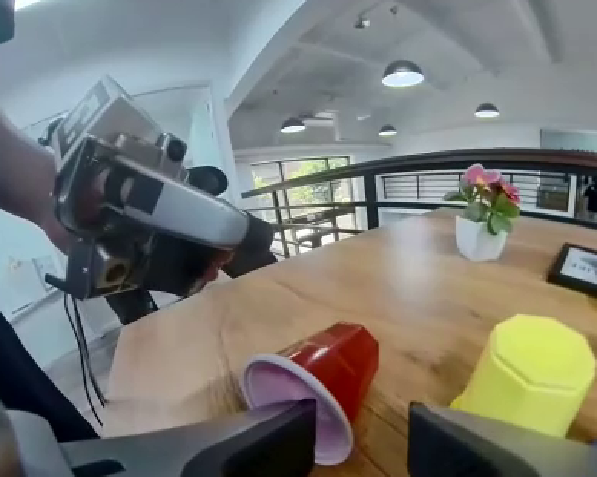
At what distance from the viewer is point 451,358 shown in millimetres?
143

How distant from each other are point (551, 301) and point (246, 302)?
1.337ft

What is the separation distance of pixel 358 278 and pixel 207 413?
0.260 m

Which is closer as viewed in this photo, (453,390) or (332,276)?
(453,390)

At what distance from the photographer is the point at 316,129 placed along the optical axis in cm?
543.5

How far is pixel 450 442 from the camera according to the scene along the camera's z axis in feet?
0.141

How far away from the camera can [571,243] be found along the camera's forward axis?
28.5 cm

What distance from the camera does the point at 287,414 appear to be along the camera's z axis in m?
0.072

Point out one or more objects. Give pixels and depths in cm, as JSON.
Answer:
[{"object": "upright yellow cup", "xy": [531, 376], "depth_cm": 4.5}]

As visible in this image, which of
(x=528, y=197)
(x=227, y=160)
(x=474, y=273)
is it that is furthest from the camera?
(x=528, y=197)

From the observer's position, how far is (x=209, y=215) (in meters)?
0.117

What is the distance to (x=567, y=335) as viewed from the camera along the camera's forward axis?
51 millimetres

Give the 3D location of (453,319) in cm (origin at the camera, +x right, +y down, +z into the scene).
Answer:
(15.4, 7.8, 18.8)

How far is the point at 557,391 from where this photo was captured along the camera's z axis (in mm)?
37

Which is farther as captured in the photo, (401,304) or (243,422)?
(401,304)

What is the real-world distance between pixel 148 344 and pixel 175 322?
52 millimetres

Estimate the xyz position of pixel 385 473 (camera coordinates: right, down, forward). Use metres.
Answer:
(0.040, 0.126, 0.079)

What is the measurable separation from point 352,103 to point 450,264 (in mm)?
5931
